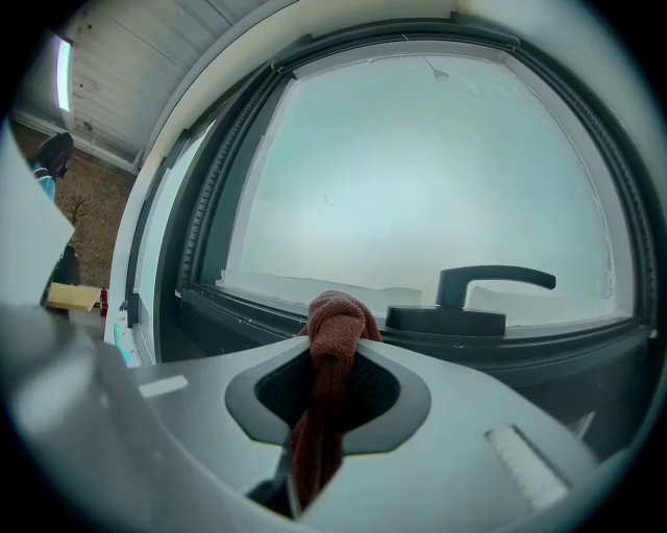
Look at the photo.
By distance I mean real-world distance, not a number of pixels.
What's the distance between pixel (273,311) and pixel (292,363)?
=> 10.8 cm
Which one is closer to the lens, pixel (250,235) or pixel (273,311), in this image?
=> Pixel (273,311)
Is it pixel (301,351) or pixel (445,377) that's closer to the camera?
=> Pixel (445,377)
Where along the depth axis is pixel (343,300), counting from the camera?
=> 9.7 cm
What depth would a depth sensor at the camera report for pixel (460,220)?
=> 15.8 cm
